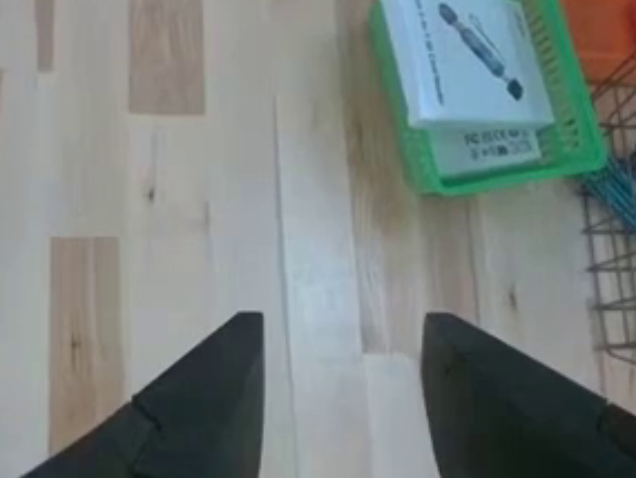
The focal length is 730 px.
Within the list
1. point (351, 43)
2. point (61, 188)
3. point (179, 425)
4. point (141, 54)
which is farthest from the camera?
point (351, 43)

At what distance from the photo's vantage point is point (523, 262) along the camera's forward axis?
18.62 inches

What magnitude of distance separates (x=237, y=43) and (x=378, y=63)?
0.092 metres

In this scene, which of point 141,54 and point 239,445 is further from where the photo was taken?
point 141,54

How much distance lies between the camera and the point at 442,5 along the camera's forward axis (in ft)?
1.373

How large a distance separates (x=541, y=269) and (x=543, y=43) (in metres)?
0.144

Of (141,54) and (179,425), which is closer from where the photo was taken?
(179,425)

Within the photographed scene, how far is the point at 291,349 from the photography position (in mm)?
421

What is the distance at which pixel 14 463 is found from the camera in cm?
37.0

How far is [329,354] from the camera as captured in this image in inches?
16.80

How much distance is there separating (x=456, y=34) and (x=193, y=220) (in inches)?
7.34

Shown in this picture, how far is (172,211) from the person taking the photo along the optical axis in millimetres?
419

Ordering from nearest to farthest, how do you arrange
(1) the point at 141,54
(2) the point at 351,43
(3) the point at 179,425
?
(3) the point at 179,425 → (1) the point at 141,54 → (2) the point at 351,43

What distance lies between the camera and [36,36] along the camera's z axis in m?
0.418

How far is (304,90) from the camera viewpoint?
457 millimetres

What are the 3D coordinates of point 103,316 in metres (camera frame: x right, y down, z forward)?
(-0.119, 0.043, 0.396)

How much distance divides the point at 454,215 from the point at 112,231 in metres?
0.212

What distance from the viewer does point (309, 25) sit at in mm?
467

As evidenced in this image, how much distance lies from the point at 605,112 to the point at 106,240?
349 millimetres

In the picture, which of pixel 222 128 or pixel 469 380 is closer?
pixel 469 380

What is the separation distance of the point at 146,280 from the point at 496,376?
344 mm

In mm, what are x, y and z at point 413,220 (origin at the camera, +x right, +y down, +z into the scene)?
(59, -12, 459)

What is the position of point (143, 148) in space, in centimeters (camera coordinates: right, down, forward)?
(-10.3, -5.3, 42.2)
